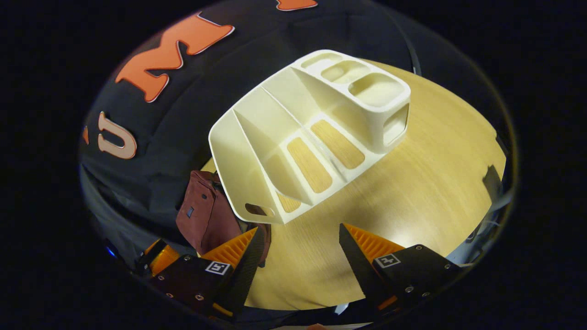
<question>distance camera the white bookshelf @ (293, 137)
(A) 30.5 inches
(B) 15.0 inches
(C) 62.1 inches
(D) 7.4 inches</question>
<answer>(B) 15.0 inches</answer>
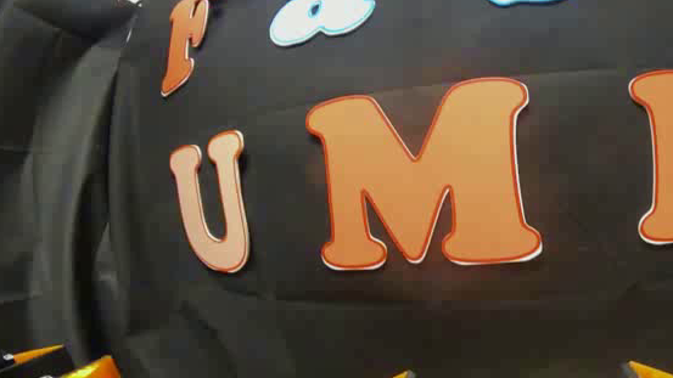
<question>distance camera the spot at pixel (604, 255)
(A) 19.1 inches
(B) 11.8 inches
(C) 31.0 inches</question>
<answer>(A) 19.1 inches</answer>
